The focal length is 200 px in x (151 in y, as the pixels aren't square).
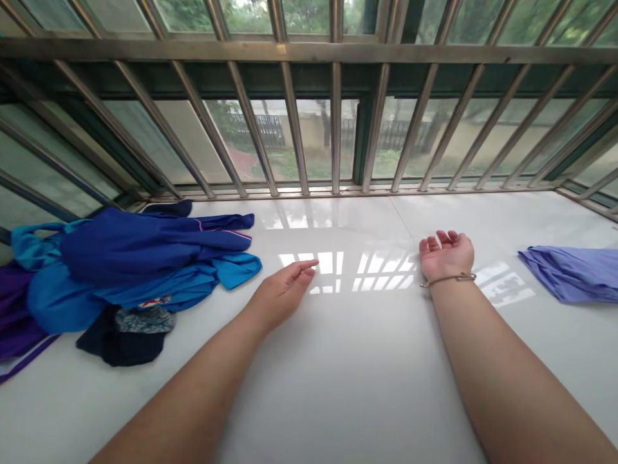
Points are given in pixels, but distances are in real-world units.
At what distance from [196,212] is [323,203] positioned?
39.5cm

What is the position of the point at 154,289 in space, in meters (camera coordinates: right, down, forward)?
(-0.246, 0.124, 0.374)

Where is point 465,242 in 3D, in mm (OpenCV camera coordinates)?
(303, 29, 346)

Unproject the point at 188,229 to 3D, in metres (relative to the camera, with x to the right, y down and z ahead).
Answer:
(-0.230, -0.008, 0.430)

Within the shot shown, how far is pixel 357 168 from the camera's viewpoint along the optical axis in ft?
2.100

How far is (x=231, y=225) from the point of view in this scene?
0.552 m

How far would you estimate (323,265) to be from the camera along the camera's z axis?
1163mm

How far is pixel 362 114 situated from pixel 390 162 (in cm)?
423.4

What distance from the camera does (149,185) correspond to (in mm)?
724

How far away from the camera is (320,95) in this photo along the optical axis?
0.450 meters

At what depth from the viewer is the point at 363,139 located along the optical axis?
54.5 cm

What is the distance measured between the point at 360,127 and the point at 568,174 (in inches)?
30.75

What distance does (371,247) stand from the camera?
1.058 m

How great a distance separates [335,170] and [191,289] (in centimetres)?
51.4

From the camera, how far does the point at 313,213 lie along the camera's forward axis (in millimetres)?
766

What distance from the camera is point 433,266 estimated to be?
1.140 ft
